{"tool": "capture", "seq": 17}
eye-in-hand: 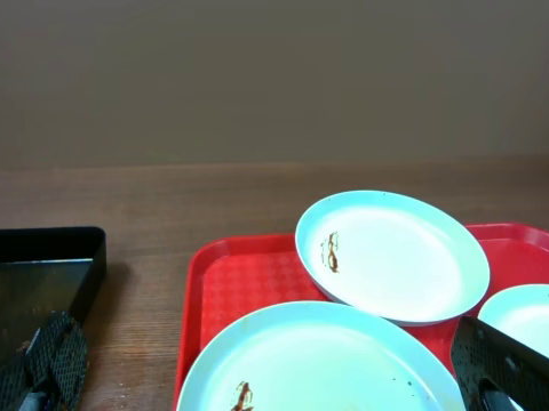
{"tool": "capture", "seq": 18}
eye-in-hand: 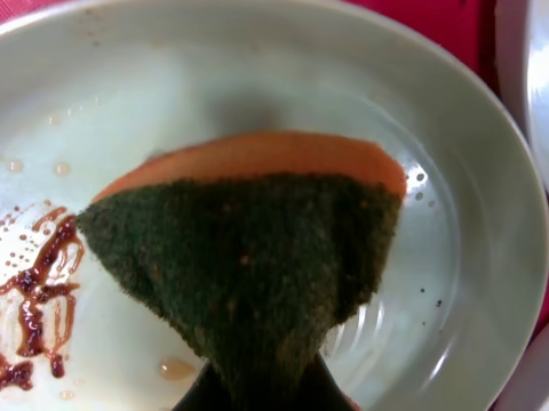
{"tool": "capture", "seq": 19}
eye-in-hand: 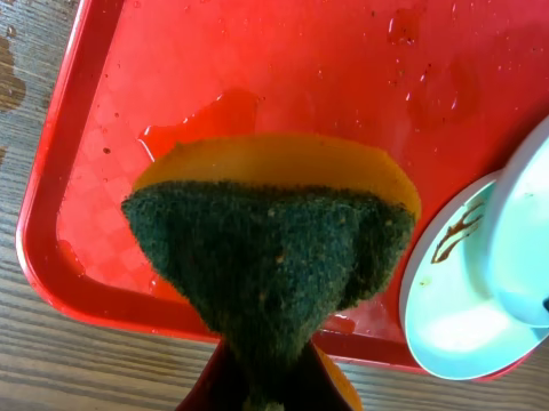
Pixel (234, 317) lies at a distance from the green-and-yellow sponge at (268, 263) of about 0.013 m.
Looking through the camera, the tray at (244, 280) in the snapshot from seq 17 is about 0.361 m away.
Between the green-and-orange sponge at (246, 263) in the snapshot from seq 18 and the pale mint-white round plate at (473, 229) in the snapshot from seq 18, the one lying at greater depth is the pale mint-white round plate.
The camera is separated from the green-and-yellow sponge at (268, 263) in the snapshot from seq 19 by 0.066 m.
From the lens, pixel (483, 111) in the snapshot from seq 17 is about 0.632 m away.
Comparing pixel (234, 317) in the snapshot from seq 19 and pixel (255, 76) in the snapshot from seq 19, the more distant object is pixel (255, 76) in the snapshot from seq 19.
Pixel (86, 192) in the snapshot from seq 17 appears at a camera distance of 0.518 m.
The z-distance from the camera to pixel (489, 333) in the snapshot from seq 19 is 0.319 m.
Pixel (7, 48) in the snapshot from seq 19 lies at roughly 0.151 m from the camera.
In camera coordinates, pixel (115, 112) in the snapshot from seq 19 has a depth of 0.172 m.
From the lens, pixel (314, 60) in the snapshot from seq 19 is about 0.193 m away.
